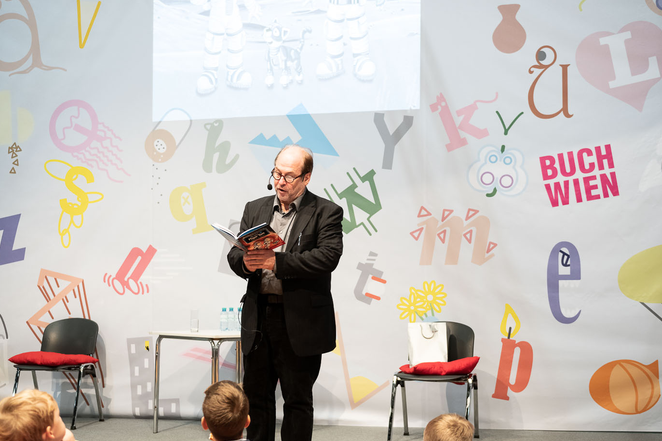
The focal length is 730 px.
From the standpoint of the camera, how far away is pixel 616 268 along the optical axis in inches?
186

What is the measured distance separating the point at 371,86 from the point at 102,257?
2.31 metres

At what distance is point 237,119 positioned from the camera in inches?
204

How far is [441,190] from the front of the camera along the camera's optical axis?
4920 millimetres

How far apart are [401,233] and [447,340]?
0.77 meters

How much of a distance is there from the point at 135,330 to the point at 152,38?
7.01 ft

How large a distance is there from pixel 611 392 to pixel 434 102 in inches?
87.3

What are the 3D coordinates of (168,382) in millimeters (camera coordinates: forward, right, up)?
(5170, -1167, -1160)

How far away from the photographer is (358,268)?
4.98 meters

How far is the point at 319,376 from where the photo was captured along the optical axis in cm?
506

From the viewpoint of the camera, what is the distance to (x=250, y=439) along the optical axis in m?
3.22

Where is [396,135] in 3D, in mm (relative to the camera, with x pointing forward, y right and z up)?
(4977, 445, 576)

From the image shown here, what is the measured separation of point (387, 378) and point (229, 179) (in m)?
1.77

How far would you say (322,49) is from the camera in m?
5.10

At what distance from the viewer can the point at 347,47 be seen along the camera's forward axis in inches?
199

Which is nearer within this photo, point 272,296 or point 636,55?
point 272,296

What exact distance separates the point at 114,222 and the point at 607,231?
3.43m

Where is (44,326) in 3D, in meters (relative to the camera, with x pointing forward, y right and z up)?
(5.40, -2.14, -0.79)

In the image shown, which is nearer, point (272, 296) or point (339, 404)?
point (272, 296)

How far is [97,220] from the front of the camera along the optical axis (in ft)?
17.6
